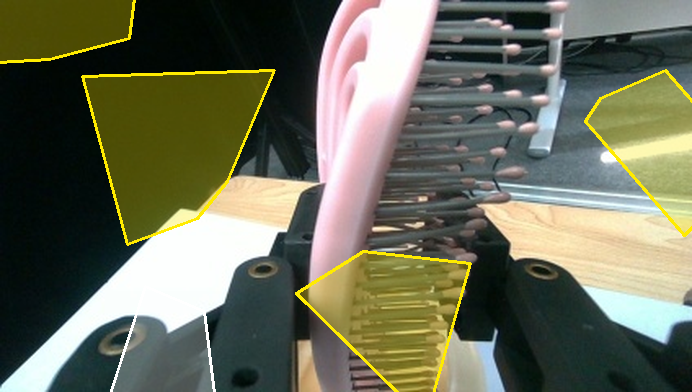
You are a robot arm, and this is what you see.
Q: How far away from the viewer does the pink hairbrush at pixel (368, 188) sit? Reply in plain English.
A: Seen from the camera, the pink hairbrush at pixel (368, 188) lies at a depth of 0.059m.
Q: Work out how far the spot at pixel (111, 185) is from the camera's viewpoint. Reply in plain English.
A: By my estimate, the spot at pixel (111, 185) is 1.012m from the camera.
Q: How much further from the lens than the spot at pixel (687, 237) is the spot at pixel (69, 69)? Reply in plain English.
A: The distance from the camera to the spot at pixel (69, 69) exceeds that to the spot at pixel (687, 237) by 0.619m.
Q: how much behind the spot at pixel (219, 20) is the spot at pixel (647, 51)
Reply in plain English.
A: The depth of the spot at pixel (647, 51) exceeds that of the spot at pixel (219, 20) by 0.345m.
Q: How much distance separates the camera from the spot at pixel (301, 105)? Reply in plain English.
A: The spot at pixel (301, 105) sits 1.439m from the camera.
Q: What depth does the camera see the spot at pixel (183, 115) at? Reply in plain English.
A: The range from the camera to the spot at pixel (183, 115) is 1.192m.
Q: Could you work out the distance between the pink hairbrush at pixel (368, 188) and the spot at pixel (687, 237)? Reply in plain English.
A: Straight-line distance, the pink hairbrush at pixel (368, 188) to the spot at pixel (687, 237): 0.332m.
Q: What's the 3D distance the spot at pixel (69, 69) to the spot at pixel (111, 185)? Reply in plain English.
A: From the spot at pixel (69, 69) to the spot at pixel (111, 185) it is 0.316m.
